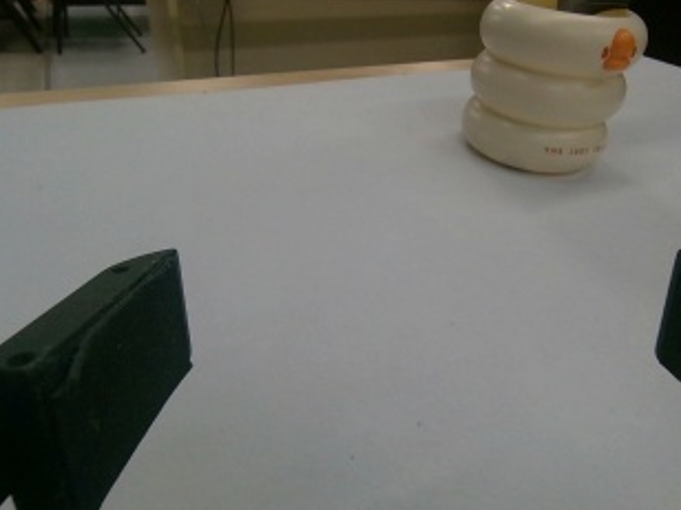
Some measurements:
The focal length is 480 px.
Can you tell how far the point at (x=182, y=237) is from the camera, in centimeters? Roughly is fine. About 24 centimeters.
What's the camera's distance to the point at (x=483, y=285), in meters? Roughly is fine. Close to 0.22 meters.
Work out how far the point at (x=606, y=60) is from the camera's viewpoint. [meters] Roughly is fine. The point at (x=606, y=60) sits about 0.26 meters away.
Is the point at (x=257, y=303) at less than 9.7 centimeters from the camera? no
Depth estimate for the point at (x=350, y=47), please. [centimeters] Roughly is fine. 159 centimeters.
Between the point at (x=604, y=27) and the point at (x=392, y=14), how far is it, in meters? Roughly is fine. Straight line: 1.49 meters.
